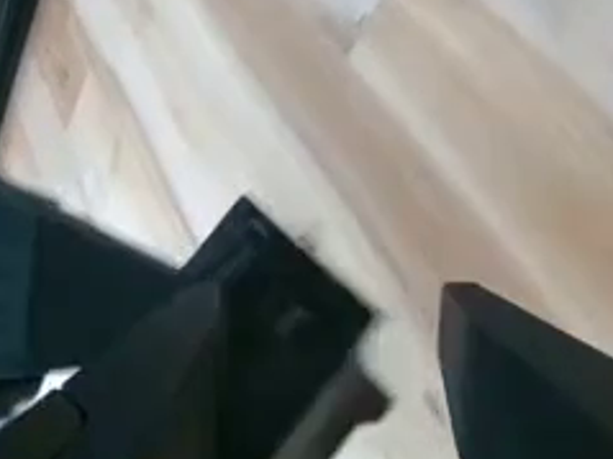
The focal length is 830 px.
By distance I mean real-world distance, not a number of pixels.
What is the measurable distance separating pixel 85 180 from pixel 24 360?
0.33 metres

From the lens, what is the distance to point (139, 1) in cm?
40.7

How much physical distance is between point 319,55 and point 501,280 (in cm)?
10.9

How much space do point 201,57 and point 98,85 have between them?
0.11 meters

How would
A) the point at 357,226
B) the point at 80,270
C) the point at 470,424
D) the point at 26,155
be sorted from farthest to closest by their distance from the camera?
the point at 26,155 > the point at 357,226 > the point at 80,270 > the point at 470,424

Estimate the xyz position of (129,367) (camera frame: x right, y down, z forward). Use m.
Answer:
(-0.017, 0.013, 0.079)

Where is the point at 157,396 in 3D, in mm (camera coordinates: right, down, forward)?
(-13, 15, 73)

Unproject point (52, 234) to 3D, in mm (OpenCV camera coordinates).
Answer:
(-45, 1, 144)

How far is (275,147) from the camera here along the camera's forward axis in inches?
12.12

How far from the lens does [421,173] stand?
0.25m

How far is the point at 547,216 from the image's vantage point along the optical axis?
0.696ft

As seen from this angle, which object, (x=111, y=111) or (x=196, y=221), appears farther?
(x=111, y=111)

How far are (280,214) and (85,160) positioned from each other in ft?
0.63

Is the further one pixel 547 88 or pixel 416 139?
pixel 416 139

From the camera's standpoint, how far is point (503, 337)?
0.09 m

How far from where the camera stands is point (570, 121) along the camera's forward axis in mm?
207

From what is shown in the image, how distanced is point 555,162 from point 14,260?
0.438ft

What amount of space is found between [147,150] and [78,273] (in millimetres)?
256

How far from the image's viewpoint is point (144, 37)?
0.40m

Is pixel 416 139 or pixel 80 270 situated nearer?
pixel 80 270

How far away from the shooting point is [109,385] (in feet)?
0.24

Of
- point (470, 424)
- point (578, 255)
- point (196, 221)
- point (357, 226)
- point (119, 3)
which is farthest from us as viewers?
point (119, 3)

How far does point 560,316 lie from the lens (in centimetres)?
20.9
